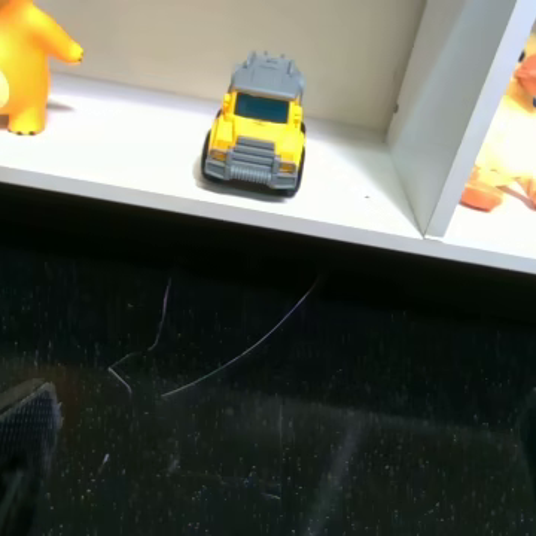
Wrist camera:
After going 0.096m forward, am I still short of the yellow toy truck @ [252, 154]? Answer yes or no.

Yes

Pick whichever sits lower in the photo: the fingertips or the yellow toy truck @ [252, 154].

The fingertips

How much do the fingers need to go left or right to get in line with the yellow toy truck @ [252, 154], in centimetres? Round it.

left 2

